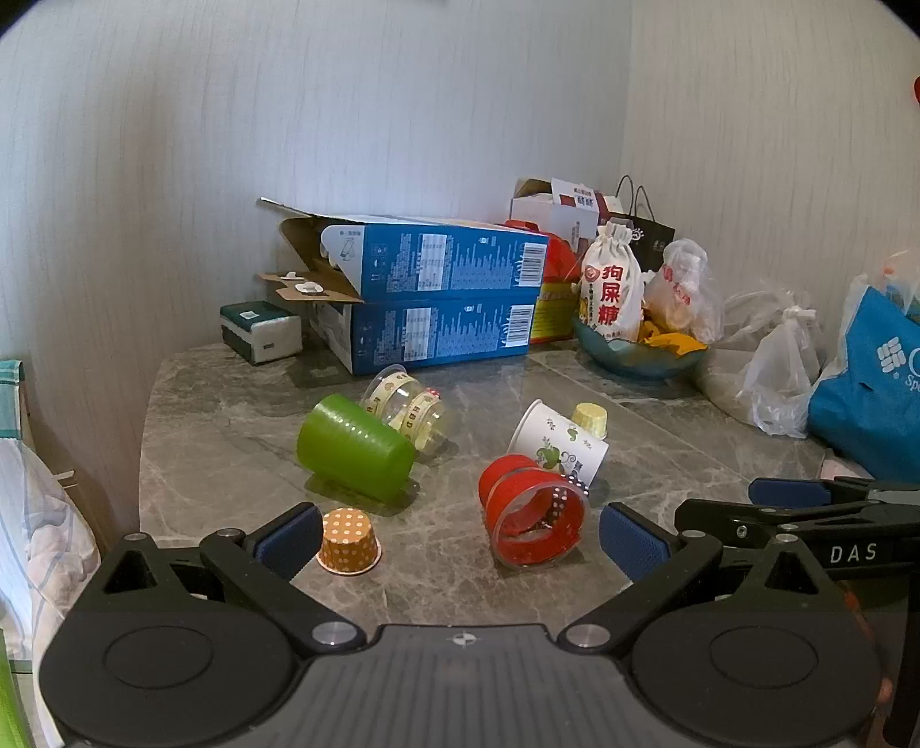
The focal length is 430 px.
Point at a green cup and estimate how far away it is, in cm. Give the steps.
Position in the image: (354, 455)
Edge pixels: (303, 423), (409, 475)
Span in pixels = √((409 - 303)² + (475 - 423)²) = 118 px
True span ≈ 9.9 cm
Distance from the camera = focal length × true span / span in pixels = 430 × 9.9 / 118 = 36.1 cm
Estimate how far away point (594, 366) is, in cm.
71.0
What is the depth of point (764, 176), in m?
0.712
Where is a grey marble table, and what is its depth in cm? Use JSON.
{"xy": [242, 455], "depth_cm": 39.2}
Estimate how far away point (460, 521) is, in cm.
34.9
